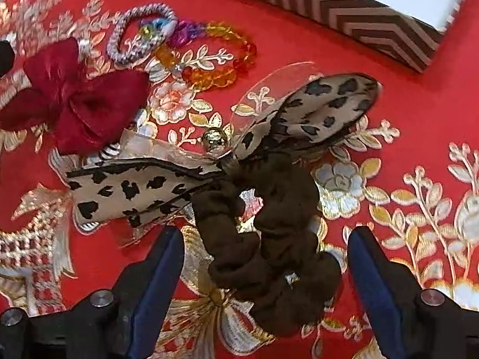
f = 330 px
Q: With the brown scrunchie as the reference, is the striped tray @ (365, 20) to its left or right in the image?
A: right
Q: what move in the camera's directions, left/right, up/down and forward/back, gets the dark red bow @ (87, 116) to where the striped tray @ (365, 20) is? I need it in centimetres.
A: right: 15.6 cm, up: 5.0 cm, back: 0.9 cm
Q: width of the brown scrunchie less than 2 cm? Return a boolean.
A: false
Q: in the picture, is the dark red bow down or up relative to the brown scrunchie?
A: up
